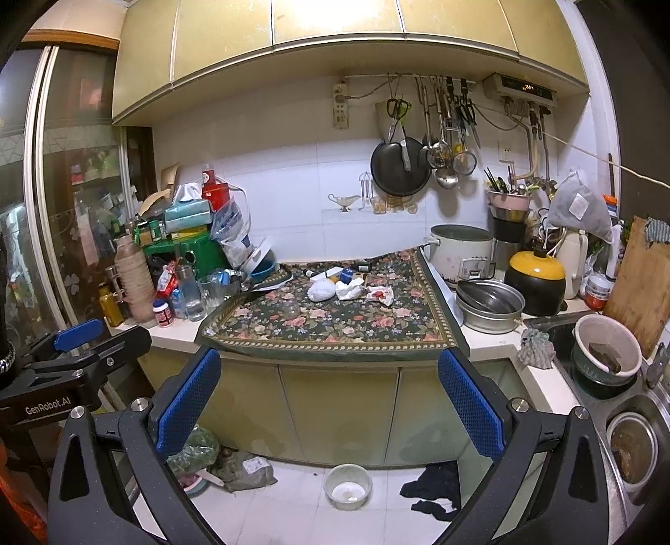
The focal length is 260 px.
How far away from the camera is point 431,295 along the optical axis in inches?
32.27

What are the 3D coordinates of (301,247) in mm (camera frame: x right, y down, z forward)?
(-112, -130, 1117)

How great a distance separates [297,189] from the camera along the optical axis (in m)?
1.019

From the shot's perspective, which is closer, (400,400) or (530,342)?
(530,342)

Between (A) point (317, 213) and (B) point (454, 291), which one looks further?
(A) point (317, 213)

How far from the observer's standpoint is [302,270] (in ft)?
3.650

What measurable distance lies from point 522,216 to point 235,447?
157.9cm

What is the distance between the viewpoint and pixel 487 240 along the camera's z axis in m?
0.744

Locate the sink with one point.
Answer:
(604, 407)

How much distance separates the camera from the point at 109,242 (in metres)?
0.855

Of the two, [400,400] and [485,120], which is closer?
[400,400]

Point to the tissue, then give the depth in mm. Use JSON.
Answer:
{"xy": [380, 294], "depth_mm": 789}

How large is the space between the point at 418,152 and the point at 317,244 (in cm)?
56.4

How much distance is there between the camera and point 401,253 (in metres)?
1.052

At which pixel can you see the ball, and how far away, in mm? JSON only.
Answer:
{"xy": [321, 290], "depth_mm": 846}

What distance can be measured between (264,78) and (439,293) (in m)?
1.027

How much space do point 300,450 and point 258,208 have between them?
1.049m

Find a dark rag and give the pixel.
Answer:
[436, 491]

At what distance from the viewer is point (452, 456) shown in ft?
2.633

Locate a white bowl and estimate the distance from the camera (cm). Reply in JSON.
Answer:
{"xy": [348, 486], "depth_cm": 82.6}

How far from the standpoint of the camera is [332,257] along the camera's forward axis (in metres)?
1.117

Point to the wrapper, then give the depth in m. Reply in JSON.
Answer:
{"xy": [349, 289], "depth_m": 0.847}

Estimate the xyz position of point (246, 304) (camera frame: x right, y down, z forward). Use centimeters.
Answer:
(-28.5, 9.9, 87.4)
